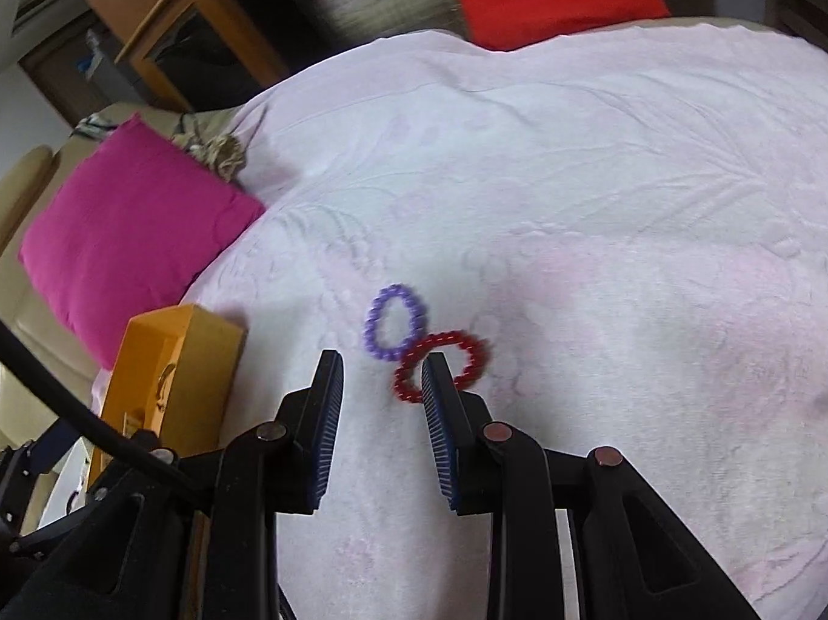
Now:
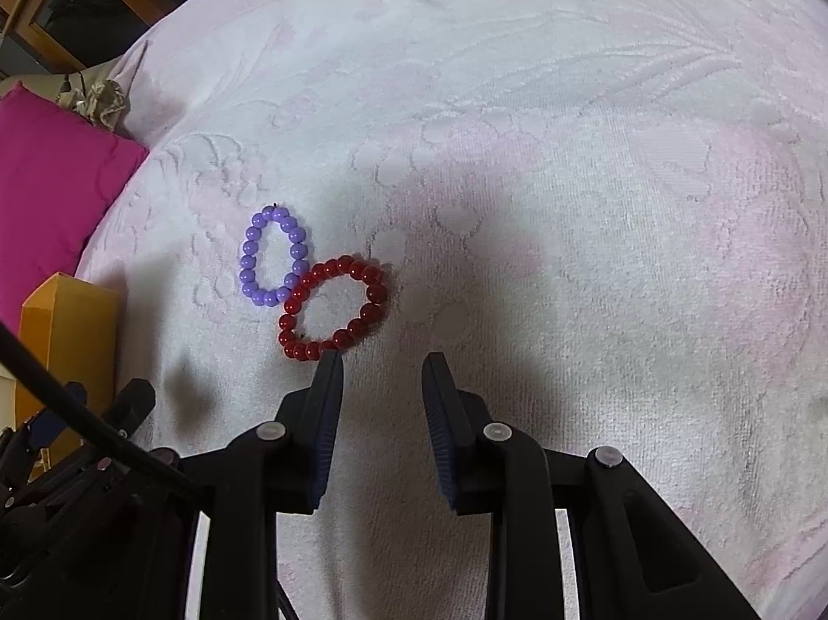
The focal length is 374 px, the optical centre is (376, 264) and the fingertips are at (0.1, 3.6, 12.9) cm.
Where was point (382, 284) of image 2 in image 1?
[480, 354]
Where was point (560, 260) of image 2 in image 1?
[603, 346]
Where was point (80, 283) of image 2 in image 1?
[212, 315]
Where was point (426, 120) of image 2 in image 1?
[521, 236]
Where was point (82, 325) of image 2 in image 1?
[208, 351]
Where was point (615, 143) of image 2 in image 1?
[651, 265]
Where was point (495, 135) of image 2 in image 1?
[569, 255]
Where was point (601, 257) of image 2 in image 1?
[631, 346]
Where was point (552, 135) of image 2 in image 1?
[608, 257]
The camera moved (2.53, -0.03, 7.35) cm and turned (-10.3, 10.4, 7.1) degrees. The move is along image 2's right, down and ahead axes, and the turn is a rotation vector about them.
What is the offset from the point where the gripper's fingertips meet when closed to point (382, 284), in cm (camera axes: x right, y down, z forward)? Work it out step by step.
In image 1: (480, 354)
Lens distortion: too large to triangulate
Depth ≈ 17.2 cm
Right of the camera = (x - centre x) * depth / focal length = (382 - 376) * 17.2 / 374 = 0.3 cm
Down from the camera = (y - centre y) * depth / focal length = (284 - 264) * 17.2 / 374 = 0.9 cm
Offset = (right, down, depth) - fingertips = (0.3, 0.9, 17.2) - (0.1, 3.6, 12.9) = (0.2, -2.7, 4.3) cm
Would closing now pinch that exact spot? no
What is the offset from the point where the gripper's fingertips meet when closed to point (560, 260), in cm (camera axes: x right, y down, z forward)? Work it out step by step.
In image 1: (603, 346)
Lens distortion: too large to triangulate
Depth ≈ 13.7 cm
Right of the camera ≈ 7.4 cm
Down from the camera ≈ -0.2 cm
Offset = (right, down, depth) - fingertips = (7.4, -0.2, 13.7) - (0.1, 3.6, 12.9) = (7.3, -3.8, 0.8) cm
Would closing now pinch that exact spot? no
